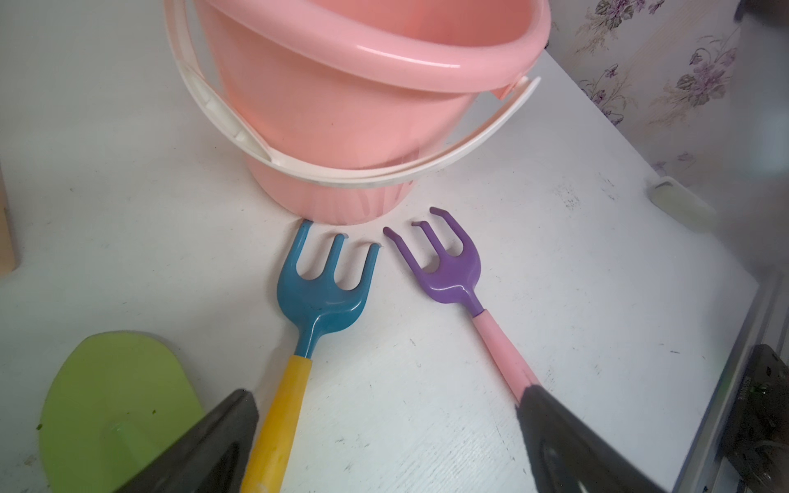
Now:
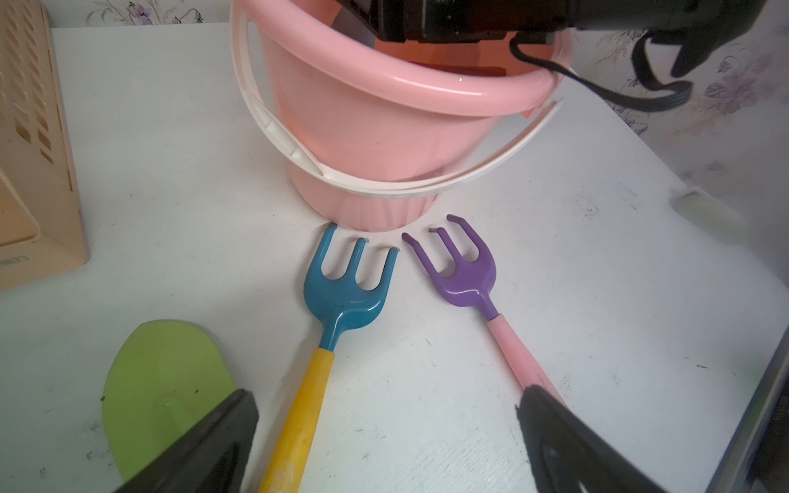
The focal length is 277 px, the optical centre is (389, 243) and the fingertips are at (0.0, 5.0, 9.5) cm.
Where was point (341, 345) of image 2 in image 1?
[319, 350]
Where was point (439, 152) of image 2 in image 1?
[412, 134]
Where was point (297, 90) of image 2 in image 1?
[240, 62]
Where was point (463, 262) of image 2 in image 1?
[447, 257]
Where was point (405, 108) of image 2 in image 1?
[372, 84]
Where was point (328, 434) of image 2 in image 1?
[306, 446]
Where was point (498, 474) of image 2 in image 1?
[485, 474]
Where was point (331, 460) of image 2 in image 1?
[310, 475]
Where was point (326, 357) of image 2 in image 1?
[303, 364]
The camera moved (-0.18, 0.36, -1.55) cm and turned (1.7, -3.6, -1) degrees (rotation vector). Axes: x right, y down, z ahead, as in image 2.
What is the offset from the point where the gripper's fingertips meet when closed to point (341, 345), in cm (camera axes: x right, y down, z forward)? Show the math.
Same point in image 1: (319, 350)
Lens distortion: small
Corrected for the turn = (319, 350) rotated by (-1.7, 3.6, 1) degrees = (335, 357)
Parallax in y = 357 - 345 = 12 px
Pixels from centre = 357 - 243 = 114 px
Depth = (focal length * move down - pixels from centre * move ahead) / parallax = (277 * 0.36 - 114 * (-1.55)) / 12 = (99.72 - (-176.7)) / 12 = 276.42 / 12 = 23.0 cm
Right of the camera: about -4.0 cm
Down from the camera: about 7.9 cm
From the fingertips = (right, down, depth) - fingertips = (-4.0, 7.9, 23.0) - (0.0, 5.0, 9.5) = (-4.0, 2.9, 13.5) cm
Between the fingers? no
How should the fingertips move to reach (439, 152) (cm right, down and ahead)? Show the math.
Same point in image 1: (412, 134)
Lens distortion: small
Corrected for the turn = (412, 134) rotated by (-1.7, 3.6, 1) degrees = (431, 143)
Parallax in y = 143 - 152 = -9 px, too small to triangulate
Depth: about 17.4 cm
Right of the camera: about 3.1 cm
Down from the camera: about -5.3 cm
From the fingertips = (right, down, depth) - fingertips = (3.1, -5.3, 17.4) - (0.0, 5.0, 9.5) = (3.1, -10.3, 7.9) cm
Between the fingers? no
